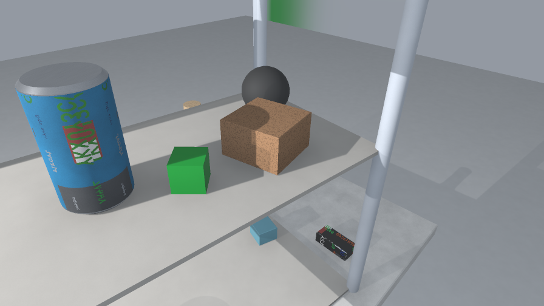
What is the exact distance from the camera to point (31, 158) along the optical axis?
392 mm

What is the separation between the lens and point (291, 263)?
0.60m

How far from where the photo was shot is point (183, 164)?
32.9 centimetres

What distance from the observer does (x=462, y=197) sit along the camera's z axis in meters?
2.05

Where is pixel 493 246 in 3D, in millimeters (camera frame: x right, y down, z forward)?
(1094, 461, 1735)

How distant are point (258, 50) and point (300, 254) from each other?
35.2 cm

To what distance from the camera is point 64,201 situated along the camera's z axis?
0.31 meters

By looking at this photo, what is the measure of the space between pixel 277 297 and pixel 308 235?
151 millimetres

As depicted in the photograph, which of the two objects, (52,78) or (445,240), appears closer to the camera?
(52,78)

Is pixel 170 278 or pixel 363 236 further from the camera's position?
pixel 170 278

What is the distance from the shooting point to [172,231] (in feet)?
0.99

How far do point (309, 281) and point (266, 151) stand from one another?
0.991 ft

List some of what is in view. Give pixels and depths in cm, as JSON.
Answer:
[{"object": "block", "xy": [263, 231], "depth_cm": 62.6}, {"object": "ball", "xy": [265, 85], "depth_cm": 45.2}, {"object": "box", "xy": [335, 242], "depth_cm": 62.4}]

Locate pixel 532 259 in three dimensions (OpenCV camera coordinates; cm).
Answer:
(124.0, 50.7, 166.8)

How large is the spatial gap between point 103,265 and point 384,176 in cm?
32.4

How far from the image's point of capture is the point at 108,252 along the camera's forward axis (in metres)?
0.28

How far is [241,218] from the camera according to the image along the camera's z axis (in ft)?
1.04

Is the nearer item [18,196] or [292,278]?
[18,196]
